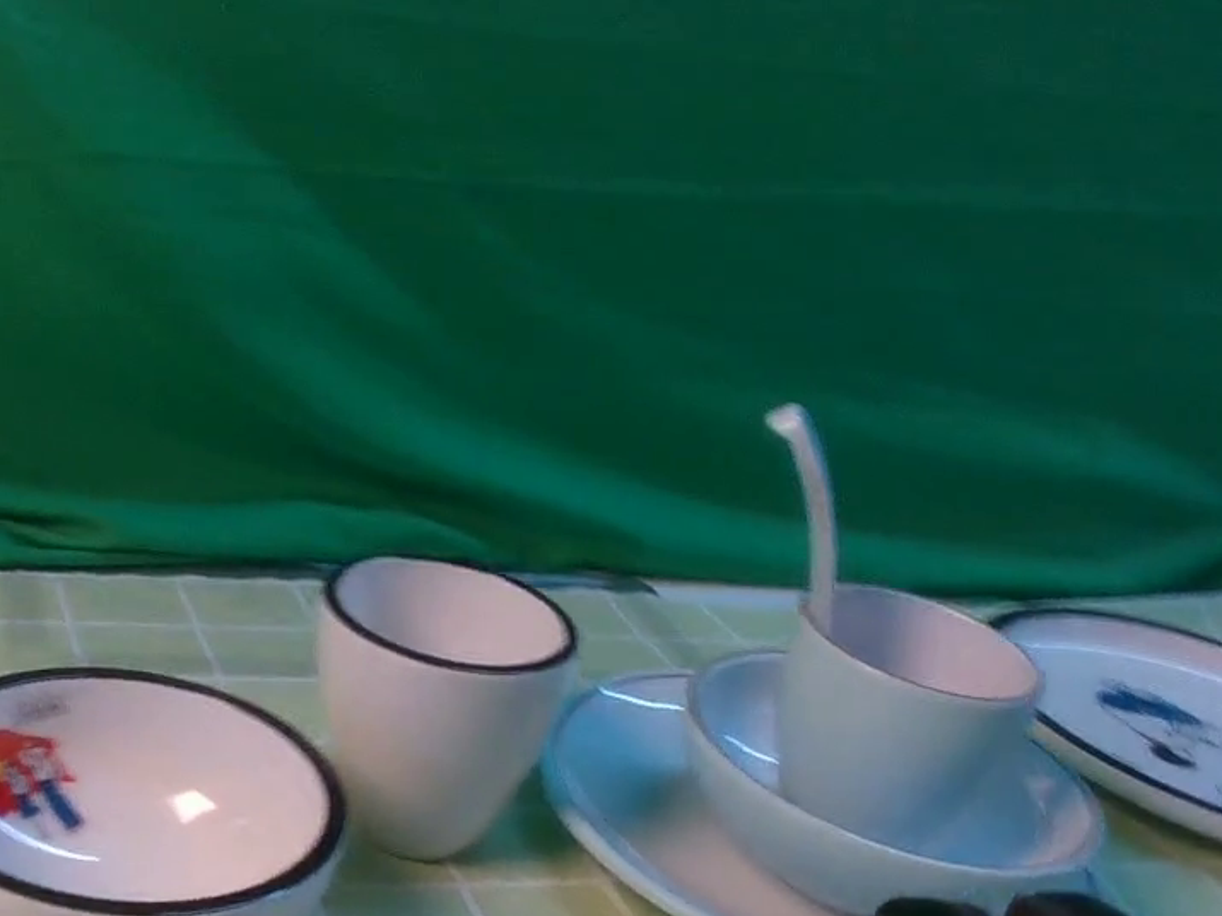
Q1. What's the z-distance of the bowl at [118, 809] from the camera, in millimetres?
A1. Maybe 431 millimetres.

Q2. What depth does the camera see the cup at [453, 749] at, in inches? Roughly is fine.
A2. Somewhere near 17 inches.

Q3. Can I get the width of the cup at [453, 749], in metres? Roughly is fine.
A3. It's about 0.07 metres across.

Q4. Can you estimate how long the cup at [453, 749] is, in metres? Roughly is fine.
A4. Probably 0.09 metres.

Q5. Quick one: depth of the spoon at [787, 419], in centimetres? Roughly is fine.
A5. About 46 centimetres.

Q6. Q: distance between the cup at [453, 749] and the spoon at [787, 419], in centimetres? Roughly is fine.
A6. 14 centimetres

